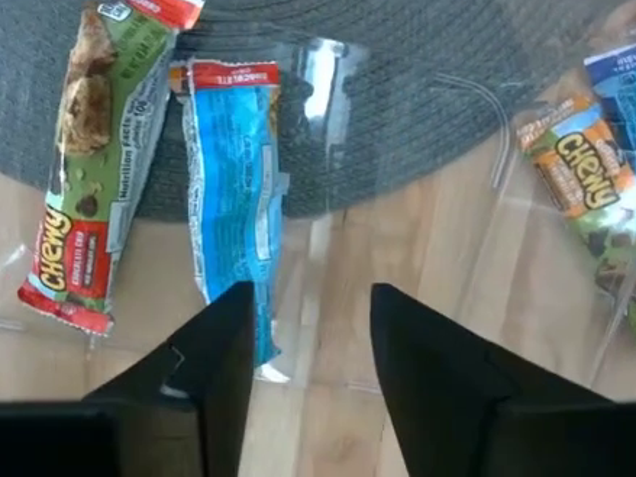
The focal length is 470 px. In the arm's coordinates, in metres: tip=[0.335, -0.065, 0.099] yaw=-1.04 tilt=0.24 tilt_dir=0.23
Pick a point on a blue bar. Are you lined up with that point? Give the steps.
Blue bar: at (235, 202)
Going straight down, the gripper lands at: (285, 249)
Gap right in the picture ≈ -0.018 m
Gap up in the picture ≈ 0.019 m
Picture right, in the arm's axes = (cos(yaw), sin(yaw)) = (cos(-1.04), sin(-1.04)) = (0.506, -0.862)
Picture up, in the arm's axes = (-sin(yaw), cos(yaw)) = (0.862, 0.506)
Move = gap right * picture right + gap up * picture up = -0.018 * (0.506, -0.862) + 0.019 * (0.862, 0.506) = (0.007, 0.025) m
Goal = tip + move = (0.335, -0.065) + (0.007, 0.025) = (0.342, -0.040) m
Length of the move = sqrt(0.007^2 + 0.025^2) = 0.026 m
Lined up (within 0.02 m)? 0.026 >= 0.02, so no
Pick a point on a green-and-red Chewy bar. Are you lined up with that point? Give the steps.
Green-and-red Chewy bar: at (100, 160)
Going straight down, the gripper lands at: (285, 249)
Gap right in the picture ≈ -0.065 m
Gap up in the picture ≈ 0.034 m
Picture right, in the arm's axes = (cos(yaw), sin(yaw)) = (cos(-1.04), sin(-1.04)) = (0.506, -0.862)
Picture up, in the arm's axes = (-sin(yaw), cos(yaw)) = (0.862, 0.506)
Move = gap right * picture right + gap up * picture up = -0.065 * (0.506, -0.862) + 0.034 * (0.862, 0.506) = (-0.004, 0.073) m
Goal = tip + move = (0.335, -0.065) + (-0.004, 0.073) = (0.331, 0.008) m
Length of the move = sqrt((-0.004)^2 + 0.073^2) = 0.073 m
Lined up (within 0.02 m)? 0.073 >= 0.02, so no
